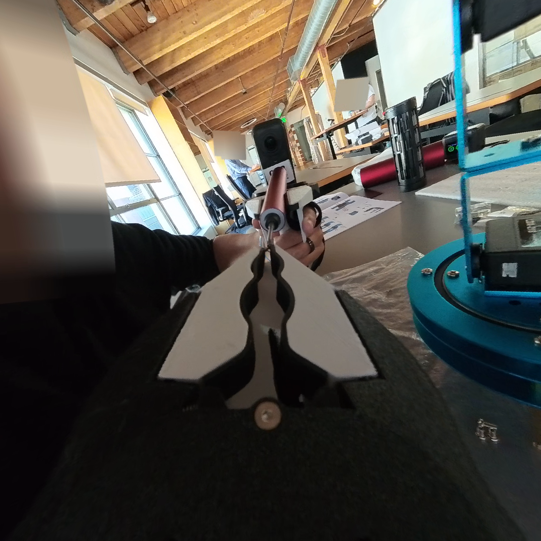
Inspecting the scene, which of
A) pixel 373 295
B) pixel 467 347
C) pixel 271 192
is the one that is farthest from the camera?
pixel 373 295

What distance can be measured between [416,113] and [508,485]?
1.918ft

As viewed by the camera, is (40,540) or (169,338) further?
(169,338)

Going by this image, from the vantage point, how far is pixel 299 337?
2.94 inches

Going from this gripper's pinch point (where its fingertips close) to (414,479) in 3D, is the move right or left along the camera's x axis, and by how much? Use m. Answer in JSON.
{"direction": "right", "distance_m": 0.028}

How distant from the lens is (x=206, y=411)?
5.2cm

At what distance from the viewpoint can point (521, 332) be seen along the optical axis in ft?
0.326

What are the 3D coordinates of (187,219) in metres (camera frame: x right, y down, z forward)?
(-1.773, -1.080, 4.848)

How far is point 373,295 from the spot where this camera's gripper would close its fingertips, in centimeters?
17.9

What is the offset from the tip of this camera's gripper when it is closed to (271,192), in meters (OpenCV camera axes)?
(0.001, -0.057, 0.057)

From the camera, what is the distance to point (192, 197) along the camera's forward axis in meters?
4.892

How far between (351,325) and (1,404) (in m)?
0.299

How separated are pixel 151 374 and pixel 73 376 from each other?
0.898 ft

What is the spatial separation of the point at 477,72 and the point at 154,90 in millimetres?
6104

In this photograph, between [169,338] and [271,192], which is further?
[271,192]

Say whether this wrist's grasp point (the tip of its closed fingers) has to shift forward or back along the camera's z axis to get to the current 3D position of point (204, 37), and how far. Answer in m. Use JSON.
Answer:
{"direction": "forward", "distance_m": 3.847}

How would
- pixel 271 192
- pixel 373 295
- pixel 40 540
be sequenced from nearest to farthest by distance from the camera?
pixel 40 540
pixel 271 192
pixel 373 295

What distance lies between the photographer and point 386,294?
0.265 metres

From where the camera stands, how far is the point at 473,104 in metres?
1.263

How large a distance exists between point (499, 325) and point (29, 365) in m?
0.370

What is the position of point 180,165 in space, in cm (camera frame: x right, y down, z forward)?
(-184.1, -213.4, 462.8)

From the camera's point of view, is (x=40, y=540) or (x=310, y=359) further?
(x=310, y=359)

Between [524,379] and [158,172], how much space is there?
5.193m

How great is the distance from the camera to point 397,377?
63mm

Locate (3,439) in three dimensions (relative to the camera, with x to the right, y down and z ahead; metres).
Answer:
(-0.219, 0.139, 0.187)

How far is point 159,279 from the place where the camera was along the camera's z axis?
0.424m

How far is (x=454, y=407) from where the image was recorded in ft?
0.486
